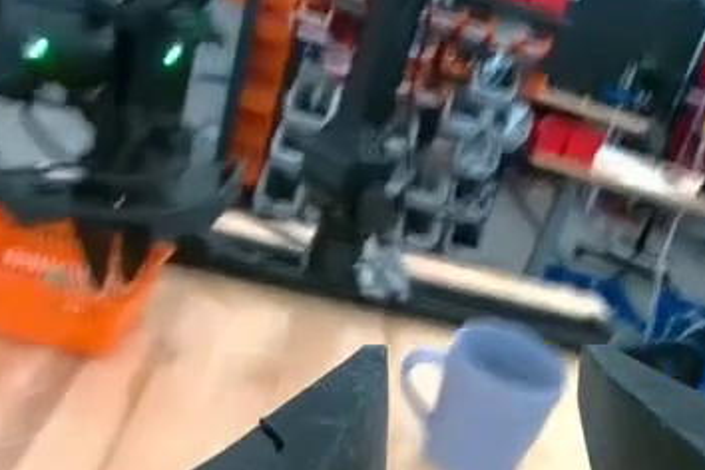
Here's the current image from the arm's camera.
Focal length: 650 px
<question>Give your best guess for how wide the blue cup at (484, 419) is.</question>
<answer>107 mm</answer>
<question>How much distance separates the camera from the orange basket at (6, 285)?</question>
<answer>433 mm</answer>
